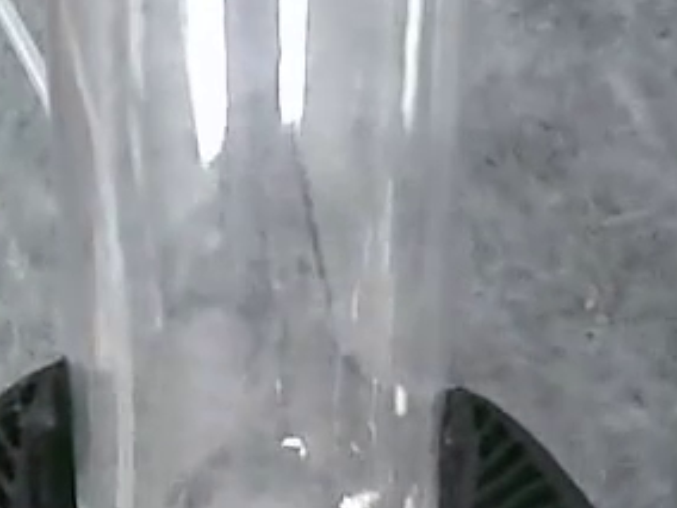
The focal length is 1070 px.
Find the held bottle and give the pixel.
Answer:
[261, 125]

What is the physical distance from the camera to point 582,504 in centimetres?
11.0

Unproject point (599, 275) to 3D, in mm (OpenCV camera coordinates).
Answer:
(41, 3, 175)

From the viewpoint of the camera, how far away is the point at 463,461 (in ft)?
0.393

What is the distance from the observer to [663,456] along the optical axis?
170 mm

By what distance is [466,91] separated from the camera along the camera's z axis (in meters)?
0.182

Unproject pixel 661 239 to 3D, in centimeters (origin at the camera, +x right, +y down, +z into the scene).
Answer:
(5.1, -0.2, 17.5)

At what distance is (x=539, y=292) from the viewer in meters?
0.176

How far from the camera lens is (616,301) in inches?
6.86

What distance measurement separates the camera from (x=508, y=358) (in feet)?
0.572

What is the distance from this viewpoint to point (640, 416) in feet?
0.562
